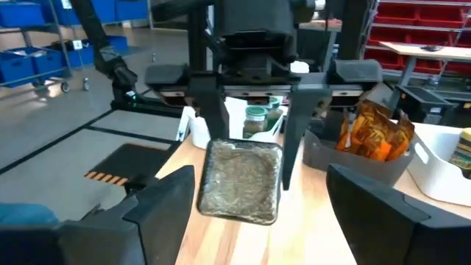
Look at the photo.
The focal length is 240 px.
Operator: Which way must you shift to be aligned with the dark grey tray at 321,155: left or right?
Robot: right
Operator: camera to the green-lidded spice jar at 255,112 distance pls
Robot: roughly 47.7 centimeters
Operator: What's the along-axis gap between the gripper tips and the dark grey tray at 321,155?
Robot: roughly 33.6 centimeters
